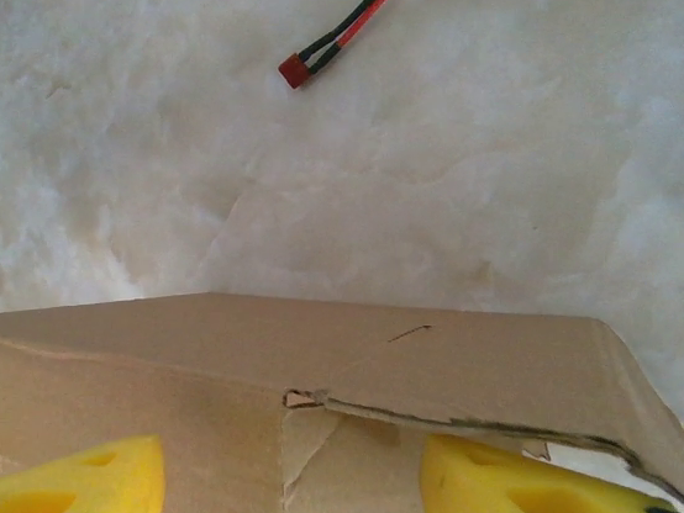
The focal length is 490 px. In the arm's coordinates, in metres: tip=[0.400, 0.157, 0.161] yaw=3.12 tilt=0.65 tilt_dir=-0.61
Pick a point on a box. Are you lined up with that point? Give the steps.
Box: pixel (290, 408)
Going straight down, the gripper lands at: (297, 454)
Gap right in the image ≈ -0.001 m
Gap up in the image ≈ 0.010 m
Image right, in the arm's axes = (cos(yaw), sin(yaw)) = (cos(3.12), sin(3.12)) = (-1.000, 0.022)
Image up, in the arm's axes = (-sin(yaw), cos(yaw)) = (-0.022, -1.000)
Move = gap right × image right + gap up × image up = -0.001 × (-1.000, 0.022) + 0.010 × (-0.022, -1.000) = (0.001, -0.010) m
New position = tip + move = (0.400, 0.157) + (0.001, -0.010) = (0.401, 0.147) m
Distance to move = √(0.001² + (-0.010)²) = 0.010 m
Lined up (within 0.02 m)? 0.010 < 0.02, so yes
